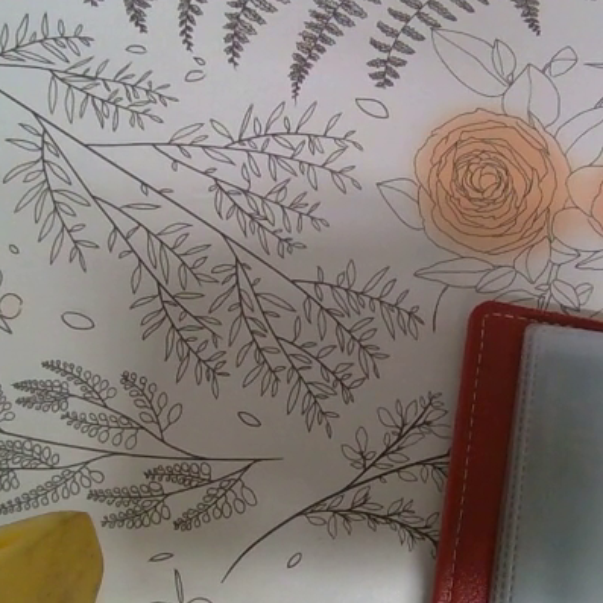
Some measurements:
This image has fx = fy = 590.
- the red card holder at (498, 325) up/down from approach axis (gripper frame): Up by 7 millimetres.
- side offset from the fingertips to the red card holder: Right by 27 millimetres.
